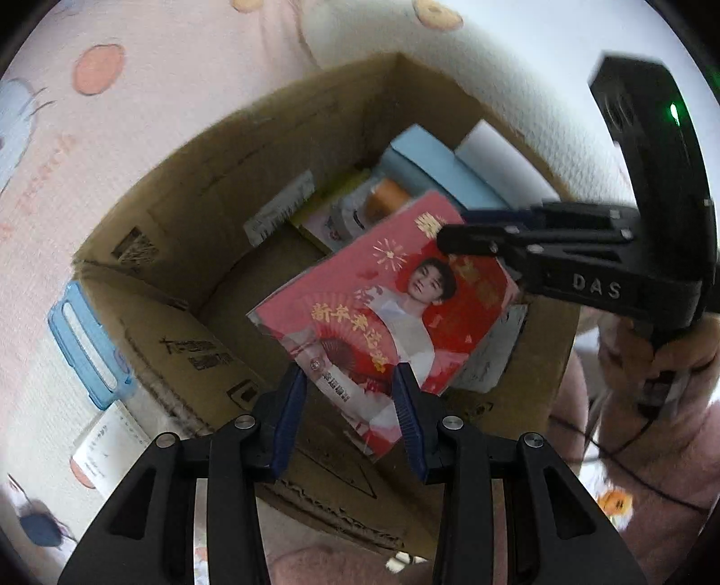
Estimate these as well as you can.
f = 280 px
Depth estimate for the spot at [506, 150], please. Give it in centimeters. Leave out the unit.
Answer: 18.8
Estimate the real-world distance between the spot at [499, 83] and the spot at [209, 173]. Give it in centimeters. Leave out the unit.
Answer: 27.6
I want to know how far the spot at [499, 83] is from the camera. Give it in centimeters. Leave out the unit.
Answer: 18.5
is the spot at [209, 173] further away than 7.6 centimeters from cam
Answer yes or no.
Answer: Yes
